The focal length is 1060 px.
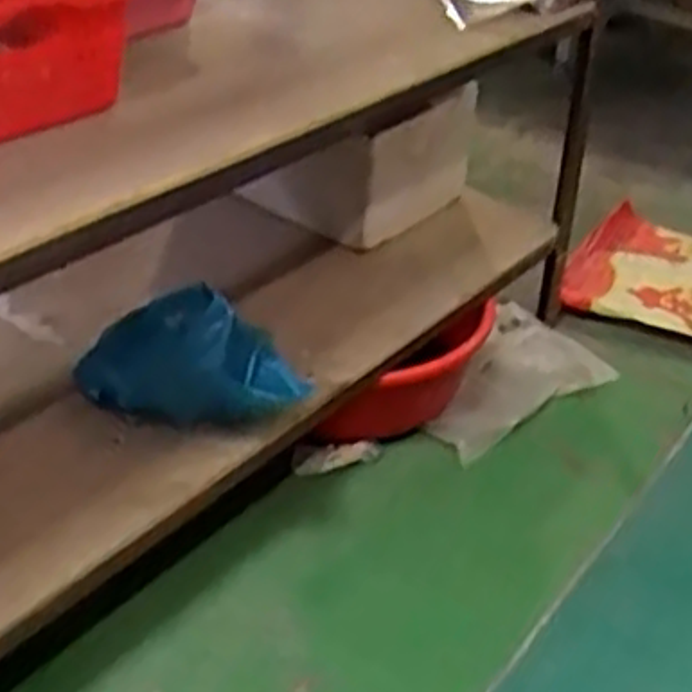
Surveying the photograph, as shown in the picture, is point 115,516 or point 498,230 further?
point 498,230

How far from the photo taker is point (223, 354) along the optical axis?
122.4cm

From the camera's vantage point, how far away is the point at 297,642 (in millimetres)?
1320

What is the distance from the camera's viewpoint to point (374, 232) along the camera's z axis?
1.552 metres

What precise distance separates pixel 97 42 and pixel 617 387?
94.4 cm

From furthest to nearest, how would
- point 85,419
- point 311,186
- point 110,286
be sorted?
1. point 311,186
2. point 110,286
3. point 85,419

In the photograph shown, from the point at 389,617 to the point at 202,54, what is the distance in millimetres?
737

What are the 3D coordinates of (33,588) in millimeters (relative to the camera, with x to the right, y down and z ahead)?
(-317, 246, 1102)

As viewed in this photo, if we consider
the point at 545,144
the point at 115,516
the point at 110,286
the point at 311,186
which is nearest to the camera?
the point at 115,516

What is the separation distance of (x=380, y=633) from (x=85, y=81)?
75.5 centimetres

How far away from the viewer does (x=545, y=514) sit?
1.422 m

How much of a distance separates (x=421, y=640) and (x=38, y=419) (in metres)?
0.543

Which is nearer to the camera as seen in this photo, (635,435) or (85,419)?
(85,419)

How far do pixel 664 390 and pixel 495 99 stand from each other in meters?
0.997

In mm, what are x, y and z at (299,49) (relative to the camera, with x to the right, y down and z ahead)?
(-54, -342, 1214)

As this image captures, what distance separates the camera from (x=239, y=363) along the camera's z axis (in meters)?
1.219

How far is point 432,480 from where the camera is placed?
1.500m

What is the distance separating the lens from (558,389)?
1.605 m

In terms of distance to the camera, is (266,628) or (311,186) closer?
(266,628)

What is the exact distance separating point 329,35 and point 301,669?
2.543 ft

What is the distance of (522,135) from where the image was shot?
2.308 meters

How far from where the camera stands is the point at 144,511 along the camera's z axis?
116.2 cm

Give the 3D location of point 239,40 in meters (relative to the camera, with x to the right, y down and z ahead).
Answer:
(-0.127, -0.365, 1.259)
